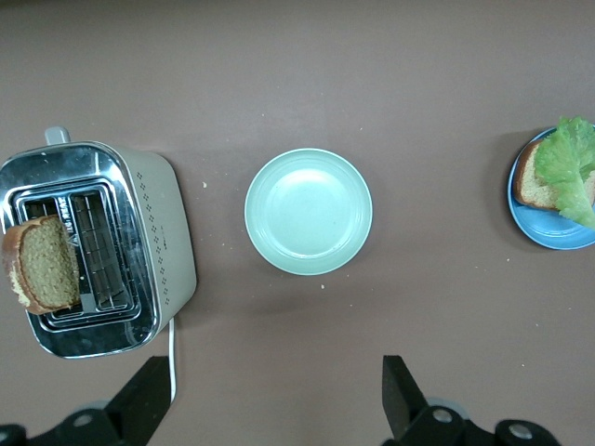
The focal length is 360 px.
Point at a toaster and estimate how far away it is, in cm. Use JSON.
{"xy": [114, 197], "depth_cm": 39.9}
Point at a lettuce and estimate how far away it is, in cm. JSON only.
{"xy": [564, 157], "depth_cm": 52.2}
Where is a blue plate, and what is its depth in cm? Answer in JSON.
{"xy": [546, 228], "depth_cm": 58.1}
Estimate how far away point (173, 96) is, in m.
0.562
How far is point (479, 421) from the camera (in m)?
0.636
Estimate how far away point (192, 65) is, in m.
0.556
